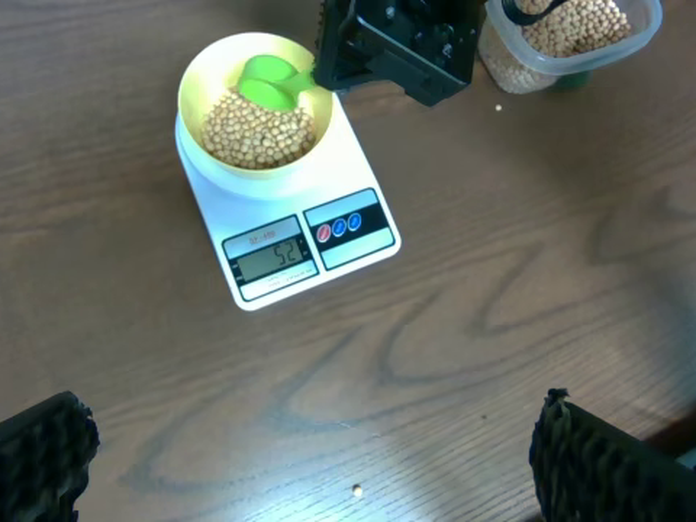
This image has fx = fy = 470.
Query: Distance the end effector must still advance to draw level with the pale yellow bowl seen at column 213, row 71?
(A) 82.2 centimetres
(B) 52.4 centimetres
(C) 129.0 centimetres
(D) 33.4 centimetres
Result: (D)
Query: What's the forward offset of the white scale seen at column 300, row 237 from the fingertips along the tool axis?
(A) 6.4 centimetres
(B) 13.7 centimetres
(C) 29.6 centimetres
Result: (C)
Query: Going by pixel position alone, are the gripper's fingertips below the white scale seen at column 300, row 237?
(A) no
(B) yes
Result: (B)
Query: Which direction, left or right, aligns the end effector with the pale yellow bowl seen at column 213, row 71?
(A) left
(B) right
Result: (A)
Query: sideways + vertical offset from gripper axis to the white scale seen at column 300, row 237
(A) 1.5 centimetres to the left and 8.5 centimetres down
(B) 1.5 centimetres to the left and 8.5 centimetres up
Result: (A)
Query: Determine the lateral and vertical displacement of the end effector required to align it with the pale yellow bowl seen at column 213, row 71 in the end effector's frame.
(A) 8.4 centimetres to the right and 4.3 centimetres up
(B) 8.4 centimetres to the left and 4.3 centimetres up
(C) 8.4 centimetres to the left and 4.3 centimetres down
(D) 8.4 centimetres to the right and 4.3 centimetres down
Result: (B)
